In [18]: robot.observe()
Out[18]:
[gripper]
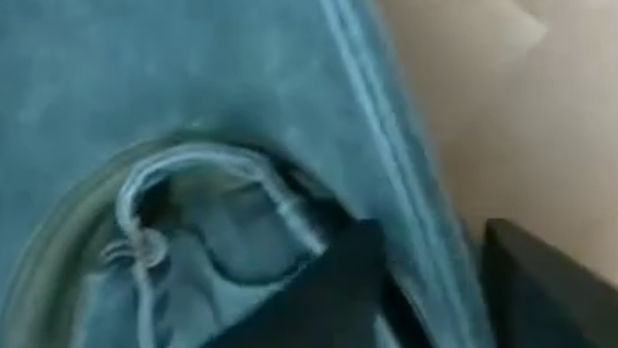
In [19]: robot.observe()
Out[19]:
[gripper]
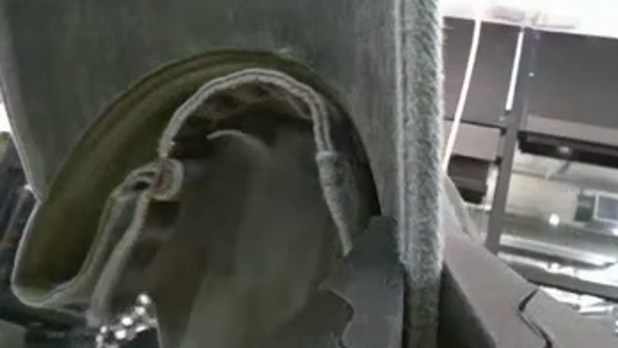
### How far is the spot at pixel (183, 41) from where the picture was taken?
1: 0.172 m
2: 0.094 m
1

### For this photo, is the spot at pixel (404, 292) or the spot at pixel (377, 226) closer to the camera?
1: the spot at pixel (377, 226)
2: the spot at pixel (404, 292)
2

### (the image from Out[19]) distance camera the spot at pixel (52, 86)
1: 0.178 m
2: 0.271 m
1

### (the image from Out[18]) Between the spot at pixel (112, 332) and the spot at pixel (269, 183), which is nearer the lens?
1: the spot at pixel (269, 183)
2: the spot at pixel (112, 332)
1

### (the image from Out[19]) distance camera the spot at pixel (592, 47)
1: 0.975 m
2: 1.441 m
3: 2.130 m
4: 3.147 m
4

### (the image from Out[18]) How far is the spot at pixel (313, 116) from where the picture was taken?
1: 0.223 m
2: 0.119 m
2

